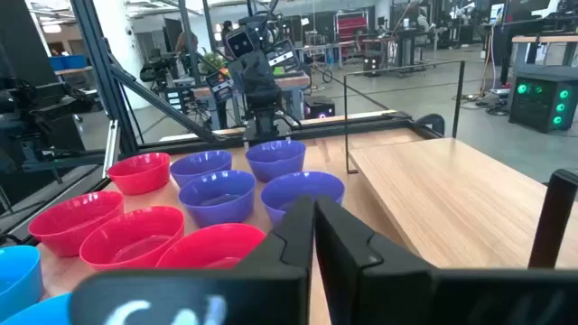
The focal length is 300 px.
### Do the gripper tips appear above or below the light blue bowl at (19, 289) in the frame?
In the frame, the gripper tips are above the light blue bowl at (19, 289).

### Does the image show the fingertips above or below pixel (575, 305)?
In the image, the fingertips are above pixel (575, 305).

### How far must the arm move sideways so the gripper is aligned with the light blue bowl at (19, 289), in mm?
Approximately 338mm left.

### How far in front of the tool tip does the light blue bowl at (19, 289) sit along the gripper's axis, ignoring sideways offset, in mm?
That'd be 182mm.

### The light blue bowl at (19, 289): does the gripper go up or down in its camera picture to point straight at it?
Camera frame says down.

